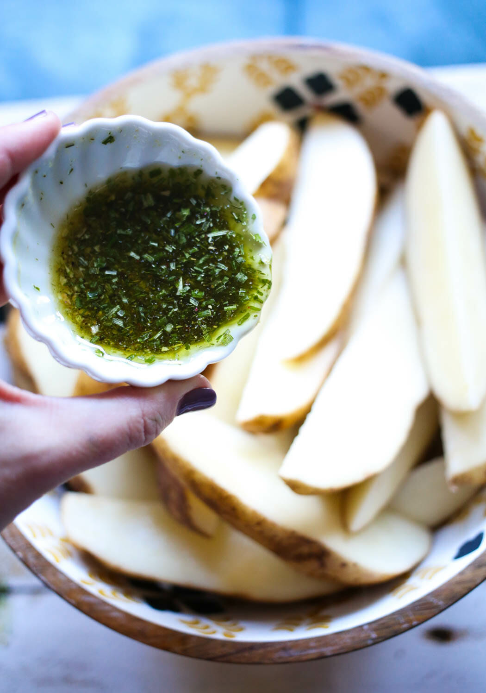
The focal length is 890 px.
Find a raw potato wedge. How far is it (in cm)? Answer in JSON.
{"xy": [181, 551], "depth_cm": 34.0}
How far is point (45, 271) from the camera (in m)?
0.282
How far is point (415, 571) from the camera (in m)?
0.336
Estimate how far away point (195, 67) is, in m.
0.369
